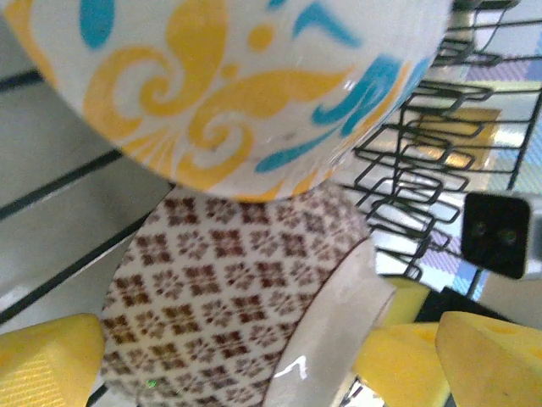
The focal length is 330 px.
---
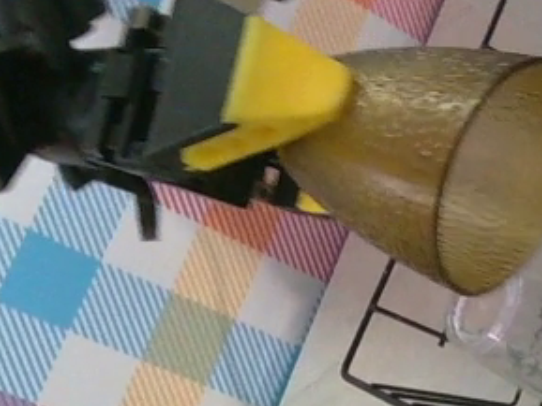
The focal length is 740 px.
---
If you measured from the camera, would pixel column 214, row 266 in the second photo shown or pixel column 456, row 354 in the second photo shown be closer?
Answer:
pixel column 456, row 354 in the second photo shown
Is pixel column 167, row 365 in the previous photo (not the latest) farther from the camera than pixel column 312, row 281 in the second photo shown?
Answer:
no
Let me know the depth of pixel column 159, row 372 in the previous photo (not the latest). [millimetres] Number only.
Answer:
87
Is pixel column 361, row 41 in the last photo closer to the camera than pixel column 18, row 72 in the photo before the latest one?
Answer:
no
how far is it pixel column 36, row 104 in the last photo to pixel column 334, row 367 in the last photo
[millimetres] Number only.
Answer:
497
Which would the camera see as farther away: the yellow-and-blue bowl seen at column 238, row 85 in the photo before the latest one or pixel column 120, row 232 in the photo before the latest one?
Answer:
pixel column 120, row 232 in the photo before the latest one
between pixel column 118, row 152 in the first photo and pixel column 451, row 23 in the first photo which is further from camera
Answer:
pixel column 451, row 23 in the first photo
